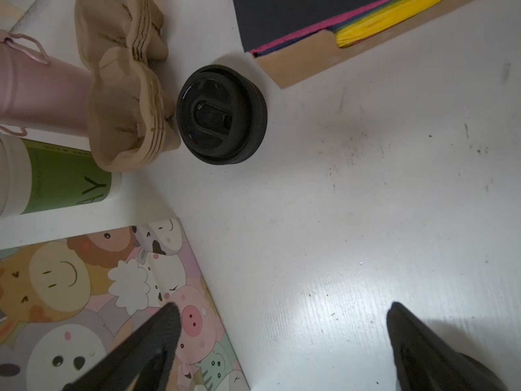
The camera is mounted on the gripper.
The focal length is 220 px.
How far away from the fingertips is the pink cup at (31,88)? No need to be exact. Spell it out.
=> Thirty-five centimetres.
